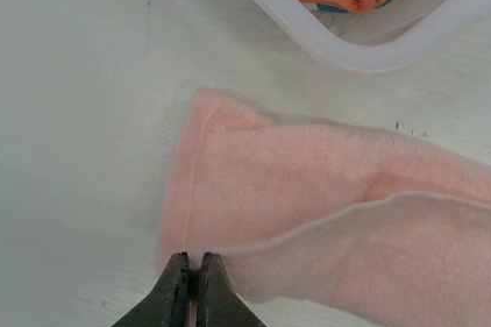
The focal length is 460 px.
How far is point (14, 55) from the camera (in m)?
0.31
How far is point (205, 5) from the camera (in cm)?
30.3
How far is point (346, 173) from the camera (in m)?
0.26
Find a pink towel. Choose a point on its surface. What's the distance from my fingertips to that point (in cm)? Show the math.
Where the fingertips would meet: pixel (200, 260), depth ≈ 14.8 cm
Pink towel: pixel (462, 254), depth ≈ 25.9 cm
Forward = object depth − fingertip depth = 25.9 − 14.8 = 11.1 cm
Right of the fingertips ≈ 14.5 cm
Down from the fingertips ≈ 1.5 cm
Straight-line distance = √(forward² + right² + down²) = √(11.1² + 14.5² + 1.5²) = 18.3 cm
